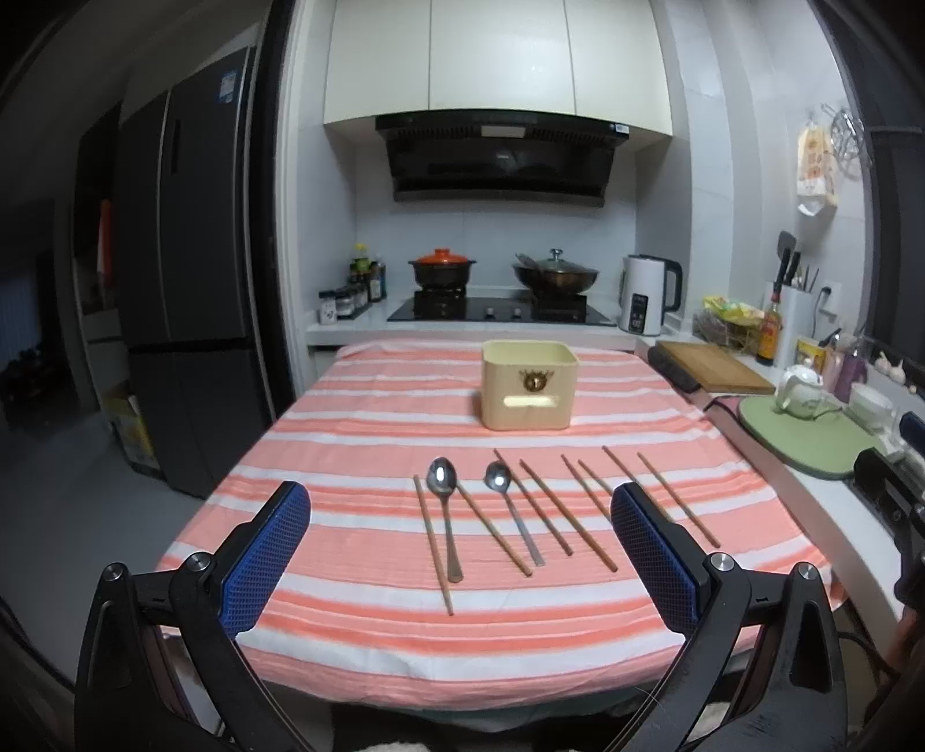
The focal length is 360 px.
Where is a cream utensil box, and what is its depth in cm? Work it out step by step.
Position in the image: (528, 379)
Endpoints: (482, 384), (575, 386)
Size in pixels = √((575 − 482)² + (386 − 384)²) = 93 px
Actual size ≈ 16.2 cm
Depth = focal length × actual size ÷ size in pixels = 360 × 16.2 ÷ 93 = 62.7 cm
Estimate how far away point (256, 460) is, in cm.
52.0
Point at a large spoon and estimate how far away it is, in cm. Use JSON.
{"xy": [441, 474], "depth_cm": 48.2}
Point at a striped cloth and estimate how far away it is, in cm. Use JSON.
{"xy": [354, 622], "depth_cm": 27.8}
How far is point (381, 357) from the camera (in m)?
0.970
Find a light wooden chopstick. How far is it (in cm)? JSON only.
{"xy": [432, 539], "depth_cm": 39.1}
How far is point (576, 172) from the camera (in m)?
1.189
